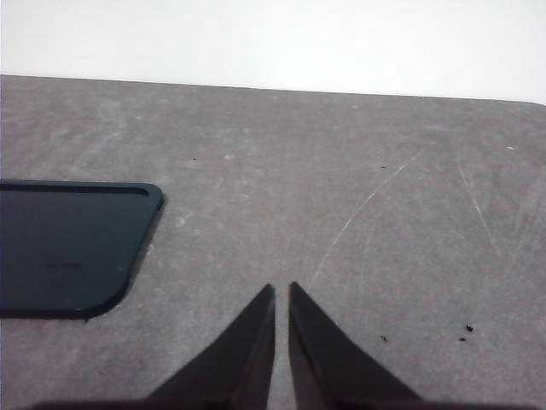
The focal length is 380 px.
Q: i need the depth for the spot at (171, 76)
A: ~67.3 cm
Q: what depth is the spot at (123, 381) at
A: ~21.8 cm
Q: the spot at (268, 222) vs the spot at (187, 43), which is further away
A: the spot at (187, 43)
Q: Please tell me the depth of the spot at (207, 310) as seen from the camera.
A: ~26.5 cm
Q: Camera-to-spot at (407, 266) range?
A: ~31.4 cm
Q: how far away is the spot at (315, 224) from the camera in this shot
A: ~35.7 cm
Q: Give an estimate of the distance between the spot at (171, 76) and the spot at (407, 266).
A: ~53.7 cm
